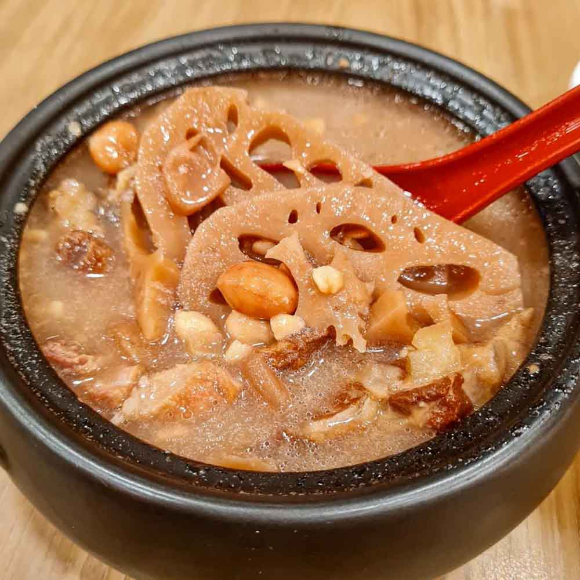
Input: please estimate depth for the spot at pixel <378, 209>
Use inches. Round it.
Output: 9
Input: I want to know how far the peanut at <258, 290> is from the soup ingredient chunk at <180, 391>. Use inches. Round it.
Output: 1
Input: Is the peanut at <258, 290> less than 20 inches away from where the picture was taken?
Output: yes
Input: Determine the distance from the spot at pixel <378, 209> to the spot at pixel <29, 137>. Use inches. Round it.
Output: 3
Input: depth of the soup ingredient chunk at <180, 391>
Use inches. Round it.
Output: 8
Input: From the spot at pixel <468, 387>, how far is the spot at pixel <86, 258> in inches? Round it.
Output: 4
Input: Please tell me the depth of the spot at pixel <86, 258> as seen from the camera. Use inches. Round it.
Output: 9
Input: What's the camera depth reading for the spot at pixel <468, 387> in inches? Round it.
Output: 9
